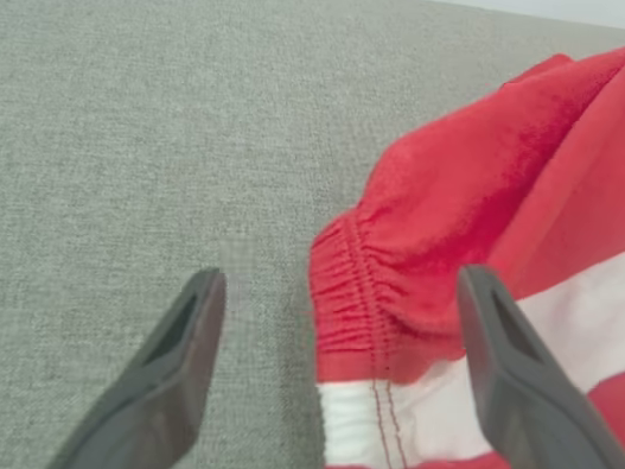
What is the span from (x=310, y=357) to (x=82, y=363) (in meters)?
0.064

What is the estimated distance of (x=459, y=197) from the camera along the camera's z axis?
0.150m

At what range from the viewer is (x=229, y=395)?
15.9 cm

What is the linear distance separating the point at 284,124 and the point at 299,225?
0.190 feet

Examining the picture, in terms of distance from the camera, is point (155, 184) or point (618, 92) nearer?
point (618, 92)

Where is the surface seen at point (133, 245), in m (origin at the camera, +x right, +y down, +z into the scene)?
(-0.057, 0.004, 0.187)

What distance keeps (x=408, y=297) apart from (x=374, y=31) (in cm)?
23.2

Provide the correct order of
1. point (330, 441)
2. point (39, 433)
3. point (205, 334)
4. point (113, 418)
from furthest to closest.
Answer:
1. point (39, 433)
2. point (330, 441)
3. point (205, 334)
4. point (113, 418)

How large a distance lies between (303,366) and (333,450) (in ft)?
0.158

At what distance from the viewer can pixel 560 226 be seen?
169mm

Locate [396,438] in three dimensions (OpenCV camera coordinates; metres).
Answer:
(0.019, 0.045, 0.125)

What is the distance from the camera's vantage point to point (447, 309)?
0.134 m

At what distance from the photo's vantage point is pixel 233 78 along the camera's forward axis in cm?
26.1

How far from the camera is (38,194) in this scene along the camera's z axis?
7.74 inches

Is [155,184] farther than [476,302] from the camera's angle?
Yes

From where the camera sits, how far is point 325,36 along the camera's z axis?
0.310 meters

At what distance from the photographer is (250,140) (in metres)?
0.231
